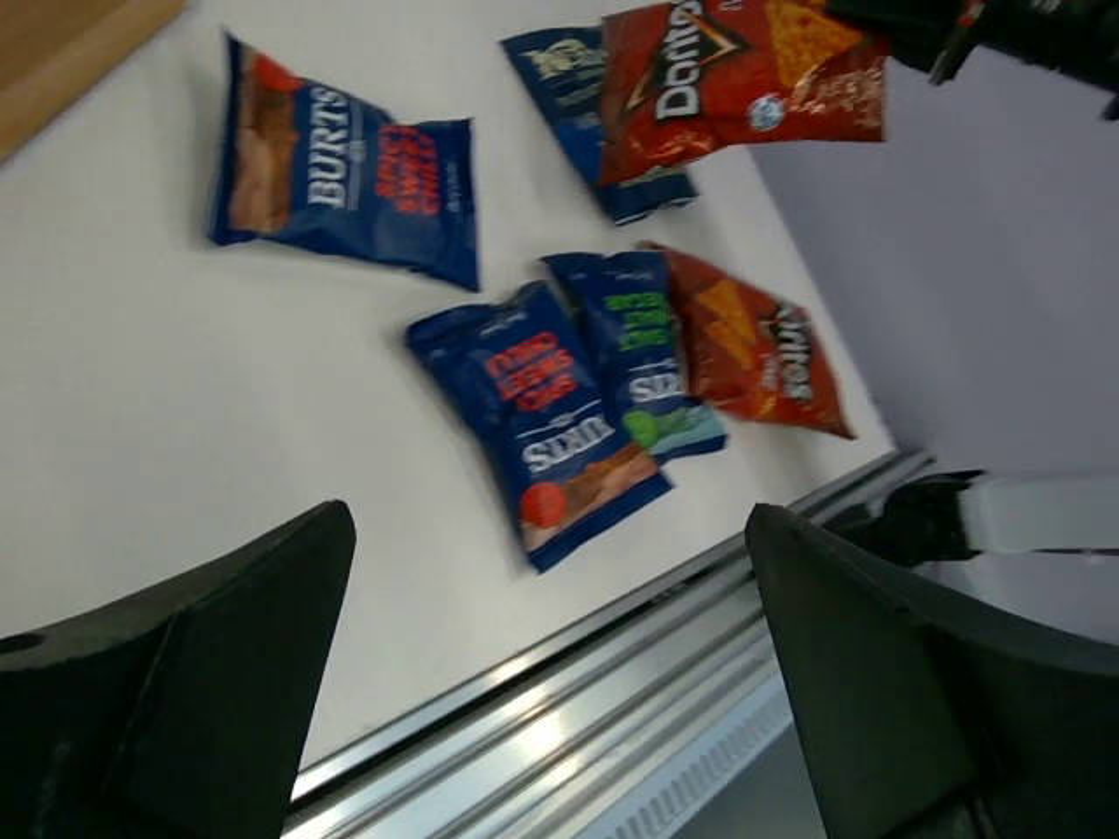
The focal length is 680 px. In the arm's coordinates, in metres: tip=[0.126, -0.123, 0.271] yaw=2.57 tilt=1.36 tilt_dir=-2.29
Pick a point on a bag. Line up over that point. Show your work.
Bag: pixel (320, 175)
Where the gripper would land: (267, 647)
Gap right in the image ≈ -0.028 m, ignoring height (the point only appears right of the landing spot because of the viewpoint)
Gap up in the image ≈ 0.275 m
Image right, in the arm's axes = (cos(yaw), sin(yaw)) = (cos(2.57), sin(2.57)) = (-0.841, 0.541)
Image up, in the arm's axes = (-sin(yaw), cos(yaw)) = (-0.541, -0.841)
Move = gap right · image right + gap up · image up = -0.028 · (-0.841, 0.541) + 0.275 · (-0.541, -0.841) = (-0.125, -0.246) m
Goal = tip + move = (0.126, -0.123) + (-0.125, -0.246) = (0.001, -0.369) m
Distance to move = √((-0.125)² + (-0.246)²) = 0.276 m
Lined up before moving (within 0.02 m)? 0.276 ≥ 0.02, so no
